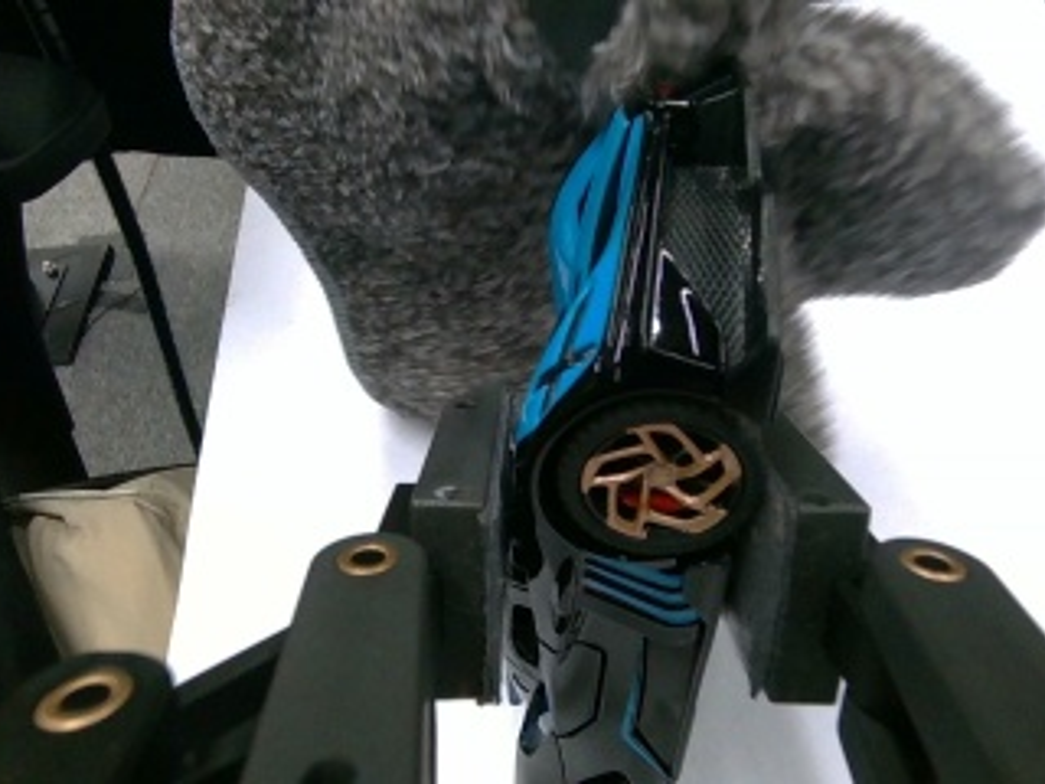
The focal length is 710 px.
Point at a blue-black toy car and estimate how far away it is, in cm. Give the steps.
Location: (648, 409)
Endpoints: (520, 412), (763, 444)
Size in the image = √((763 − 520)² + (444 − 412)²) = 245 px
Actual size ≈ 2.8 cm
Depth = focal length × actual size ÷ size in the image = 710 × 2.8 ÷ 245 = 8.1 cm
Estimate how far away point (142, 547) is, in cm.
30.9
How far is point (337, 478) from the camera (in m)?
0.224
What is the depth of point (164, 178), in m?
1.498
